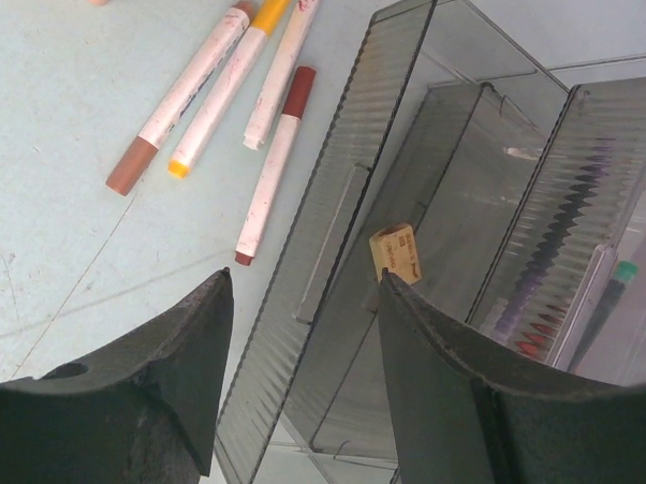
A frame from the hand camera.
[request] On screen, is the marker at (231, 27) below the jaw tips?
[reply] Nope.
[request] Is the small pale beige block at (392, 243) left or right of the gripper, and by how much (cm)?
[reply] right: 4.6
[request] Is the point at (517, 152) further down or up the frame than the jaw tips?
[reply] Up.
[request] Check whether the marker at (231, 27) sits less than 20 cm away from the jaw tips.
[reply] Yep.
